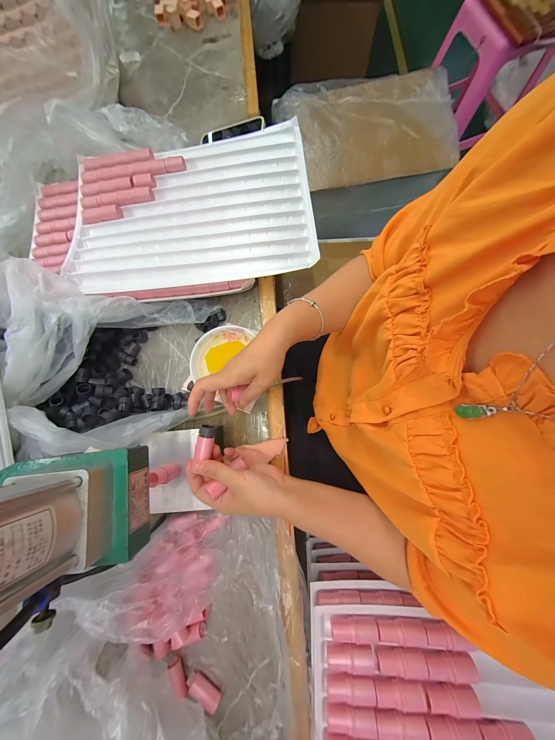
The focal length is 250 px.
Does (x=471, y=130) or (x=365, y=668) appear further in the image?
(x=471, y=130)

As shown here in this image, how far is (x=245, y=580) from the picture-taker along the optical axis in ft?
1.292

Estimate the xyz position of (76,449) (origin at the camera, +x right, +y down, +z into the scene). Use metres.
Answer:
(-0.272, 0.108, 0.334)

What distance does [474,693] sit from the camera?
28.9 centimetres

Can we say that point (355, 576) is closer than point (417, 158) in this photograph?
Yes

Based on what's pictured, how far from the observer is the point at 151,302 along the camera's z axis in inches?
17.26

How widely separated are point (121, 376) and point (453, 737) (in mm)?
660

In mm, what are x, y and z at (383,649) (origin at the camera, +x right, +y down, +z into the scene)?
(132, 350, 308)

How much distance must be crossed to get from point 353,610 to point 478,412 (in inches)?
12.89

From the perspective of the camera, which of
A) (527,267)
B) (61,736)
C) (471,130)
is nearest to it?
(527,267)

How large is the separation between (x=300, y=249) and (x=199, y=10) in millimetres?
748

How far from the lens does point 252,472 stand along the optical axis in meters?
0.304

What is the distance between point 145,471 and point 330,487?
231 mm

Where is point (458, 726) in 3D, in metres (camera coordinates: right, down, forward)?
(0.207, 0.406, 0.281)

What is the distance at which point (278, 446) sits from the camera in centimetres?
39.1

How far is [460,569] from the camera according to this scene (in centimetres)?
17.8

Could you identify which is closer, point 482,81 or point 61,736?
point 61,736

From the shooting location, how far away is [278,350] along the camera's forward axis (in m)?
0.294

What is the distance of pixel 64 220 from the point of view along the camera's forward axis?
0.493m

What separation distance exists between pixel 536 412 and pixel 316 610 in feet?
1.170

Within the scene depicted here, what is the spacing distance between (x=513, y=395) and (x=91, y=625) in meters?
0.505

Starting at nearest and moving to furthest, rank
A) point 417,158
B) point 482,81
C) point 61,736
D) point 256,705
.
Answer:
point 61,736 < point 256,705 < point 417,158 < point 482,81

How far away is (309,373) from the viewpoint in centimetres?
61.3
